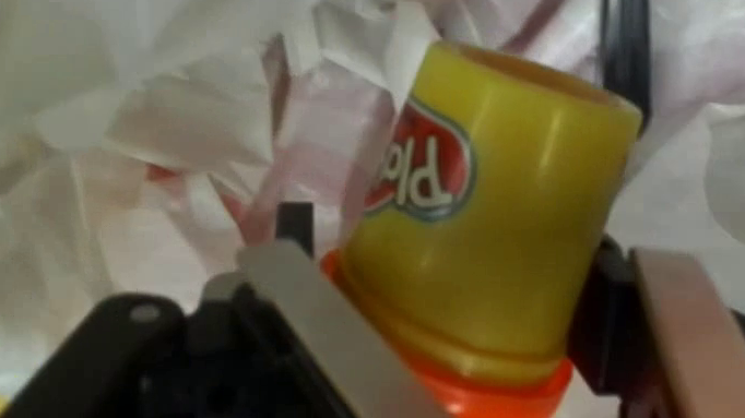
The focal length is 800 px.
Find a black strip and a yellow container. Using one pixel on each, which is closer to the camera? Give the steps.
Black strip: pixel (626, 25), depth ≈ 23.8 cm
Yellow container: pixel (506, 200), depth ≈ 12.9 cm
Depths: 12.9 < 23.8
Closer to the camera: yellow container
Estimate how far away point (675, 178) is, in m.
0.248
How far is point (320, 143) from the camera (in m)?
0.269
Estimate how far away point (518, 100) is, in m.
0.128
